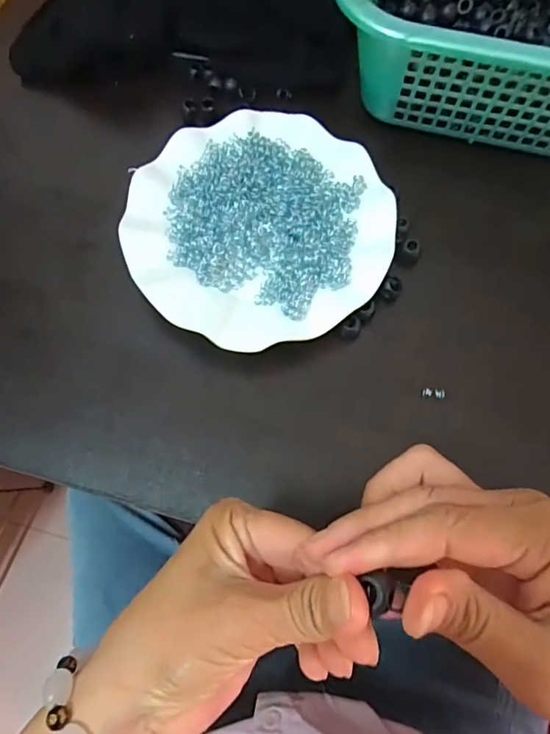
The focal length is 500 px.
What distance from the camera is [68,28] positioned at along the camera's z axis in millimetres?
401

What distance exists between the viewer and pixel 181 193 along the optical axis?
1.183 ft

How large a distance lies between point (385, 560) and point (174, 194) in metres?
0.288

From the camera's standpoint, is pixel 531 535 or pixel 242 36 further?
pixel 242 36

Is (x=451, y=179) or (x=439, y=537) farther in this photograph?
(x=451, y=179)

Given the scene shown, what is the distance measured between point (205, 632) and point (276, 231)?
10.22 inches

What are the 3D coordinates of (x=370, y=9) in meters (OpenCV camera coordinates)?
(0.059, -0.221, 0.308)

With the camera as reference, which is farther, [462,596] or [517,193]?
[517,193]

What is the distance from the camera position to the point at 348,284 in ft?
1.105

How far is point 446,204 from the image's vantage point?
0.417 metres

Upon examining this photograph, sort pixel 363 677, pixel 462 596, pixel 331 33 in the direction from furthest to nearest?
1. pixel 363 677
2. pixel 331 33
3. pixel 462 596

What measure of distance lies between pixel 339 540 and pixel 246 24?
407 millimetres

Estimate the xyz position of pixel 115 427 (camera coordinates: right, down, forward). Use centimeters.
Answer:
(-10.2, 3.9, 32.1)

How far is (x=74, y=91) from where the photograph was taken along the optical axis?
1.300 feet

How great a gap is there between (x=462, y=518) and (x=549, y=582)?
0.035m

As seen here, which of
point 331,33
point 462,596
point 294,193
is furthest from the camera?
point 331,33

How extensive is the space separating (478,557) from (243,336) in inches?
7.56

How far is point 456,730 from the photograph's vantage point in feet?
1.343

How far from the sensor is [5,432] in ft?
1.005

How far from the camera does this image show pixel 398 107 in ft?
1.236

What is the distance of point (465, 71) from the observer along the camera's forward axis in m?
0.328

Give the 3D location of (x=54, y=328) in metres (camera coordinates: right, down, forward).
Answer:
(-0.151, -0.026, 0.342)

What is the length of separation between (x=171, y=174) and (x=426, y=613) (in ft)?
1.060
